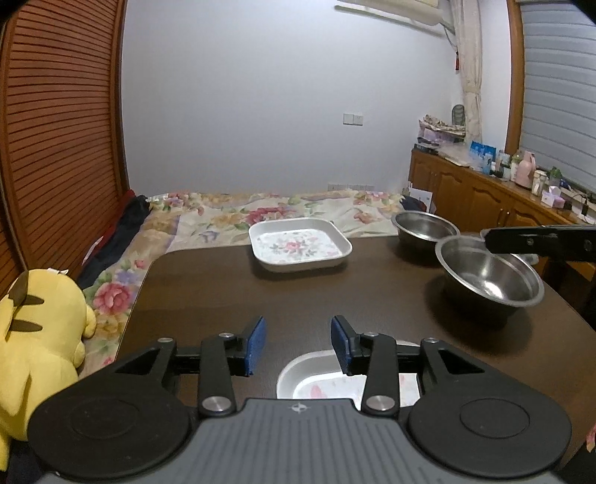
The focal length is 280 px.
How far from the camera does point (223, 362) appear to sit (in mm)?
80

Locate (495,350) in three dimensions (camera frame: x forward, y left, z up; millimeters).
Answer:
(261, -235, -112)

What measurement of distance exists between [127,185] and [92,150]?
341 millimetres

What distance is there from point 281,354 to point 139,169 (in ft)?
7.328

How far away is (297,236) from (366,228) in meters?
0.768

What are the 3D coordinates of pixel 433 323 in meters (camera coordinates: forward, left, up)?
(0.309, -0.163, -0.081)

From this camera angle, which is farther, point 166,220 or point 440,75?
point 440,75

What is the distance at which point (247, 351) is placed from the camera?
0.327ft

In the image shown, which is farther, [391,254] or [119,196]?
[119,196]

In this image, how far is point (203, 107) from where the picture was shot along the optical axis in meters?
1.770

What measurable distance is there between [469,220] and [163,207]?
6.065 ft

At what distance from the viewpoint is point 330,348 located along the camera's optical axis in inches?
10.86

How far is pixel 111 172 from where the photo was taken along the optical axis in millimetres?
978

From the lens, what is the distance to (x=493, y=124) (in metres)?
1.628

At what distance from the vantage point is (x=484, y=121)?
171.6 centimetres

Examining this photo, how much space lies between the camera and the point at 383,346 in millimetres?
93

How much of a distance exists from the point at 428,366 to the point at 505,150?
226.9 cm

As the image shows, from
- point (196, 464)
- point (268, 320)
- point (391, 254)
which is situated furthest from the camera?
point (391, 254)

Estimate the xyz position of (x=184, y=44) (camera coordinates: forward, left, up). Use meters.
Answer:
(1.472, 0.879, 1.596)

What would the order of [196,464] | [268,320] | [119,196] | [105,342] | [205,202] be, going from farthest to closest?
1. [205,202]
2. [119,196]
3. [105,342]
4. [268,320]
5. [196,464]

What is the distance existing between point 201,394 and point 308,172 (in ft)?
7.444

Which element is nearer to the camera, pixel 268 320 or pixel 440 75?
pixel 268 320

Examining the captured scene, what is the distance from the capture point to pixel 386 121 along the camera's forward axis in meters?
2.076
